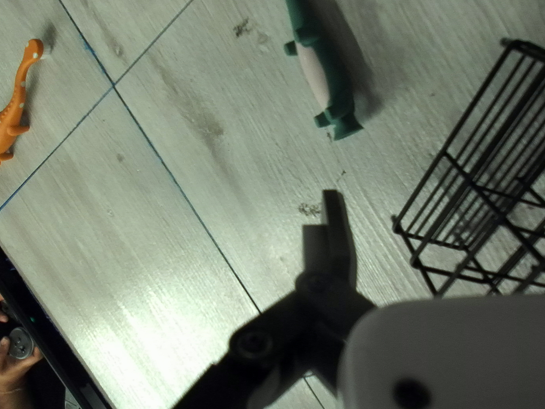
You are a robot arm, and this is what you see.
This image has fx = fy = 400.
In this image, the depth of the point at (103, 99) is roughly 36.6 cm.
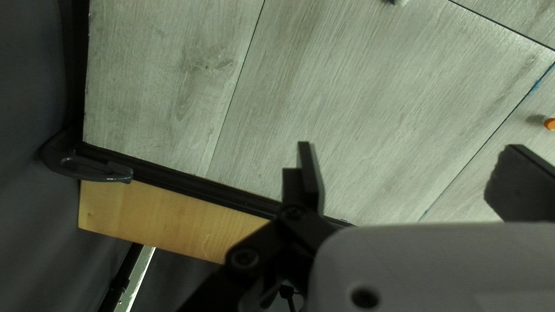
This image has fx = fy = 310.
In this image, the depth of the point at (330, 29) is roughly 31.6 cm.
